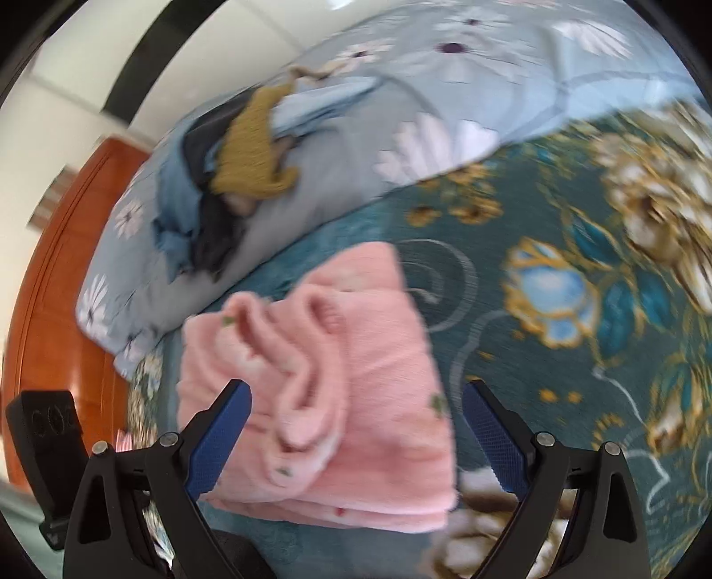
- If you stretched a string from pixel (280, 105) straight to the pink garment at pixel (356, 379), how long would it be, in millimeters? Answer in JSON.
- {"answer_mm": 385}
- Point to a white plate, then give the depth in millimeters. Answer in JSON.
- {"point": null, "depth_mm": null}
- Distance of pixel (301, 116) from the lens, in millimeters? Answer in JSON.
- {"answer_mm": 300}
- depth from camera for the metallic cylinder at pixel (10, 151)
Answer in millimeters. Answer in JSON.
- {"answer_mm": null}
